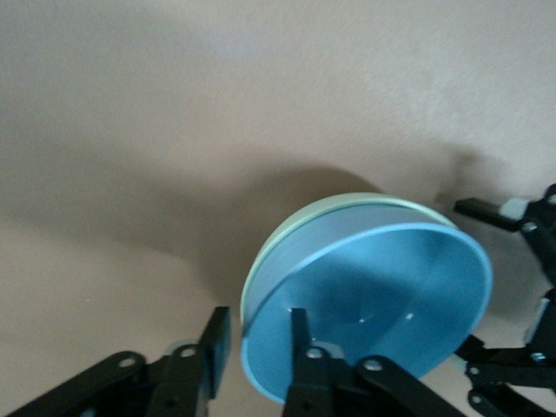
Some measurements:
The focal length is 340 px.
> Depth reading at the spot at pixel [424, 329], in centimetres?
21.3
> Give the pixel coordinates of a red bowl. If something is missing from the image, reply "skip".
skip
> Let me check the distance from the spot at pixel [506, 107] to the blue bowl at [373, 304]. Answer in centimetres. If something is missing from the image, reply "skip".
15.2
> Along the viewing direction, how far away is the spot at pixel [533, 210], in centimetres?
18.2
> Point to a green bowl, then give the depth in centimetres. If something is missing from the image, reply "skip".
[335, 203], 16.7 cm
